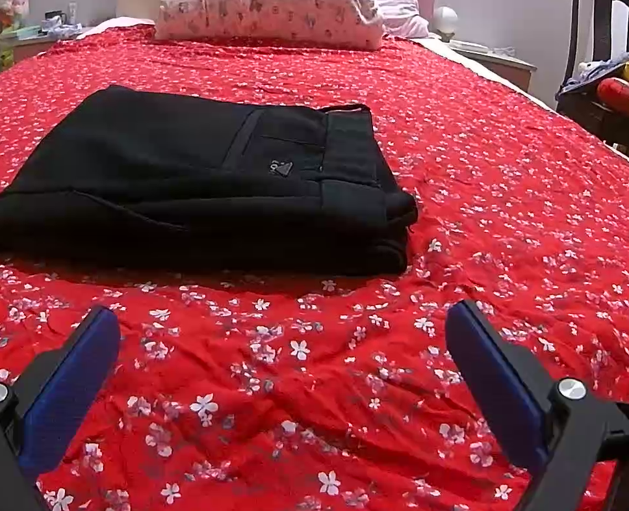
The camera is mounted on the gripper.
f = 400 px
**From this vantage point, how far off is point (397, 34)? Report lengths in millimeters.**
It's about 1386 mm away.

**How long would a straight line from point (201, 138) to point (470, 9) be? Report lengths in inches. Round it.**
Somewhere around 76 in.

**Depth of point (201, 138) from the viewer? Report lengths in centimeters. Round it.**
About 30 cm from the camera.

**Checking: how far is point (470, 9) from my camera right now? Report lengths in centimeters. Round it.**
Somewhere near 162 cm.

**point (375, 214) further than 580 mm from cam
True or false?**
False.

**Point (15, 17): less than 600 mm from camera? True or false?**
False.

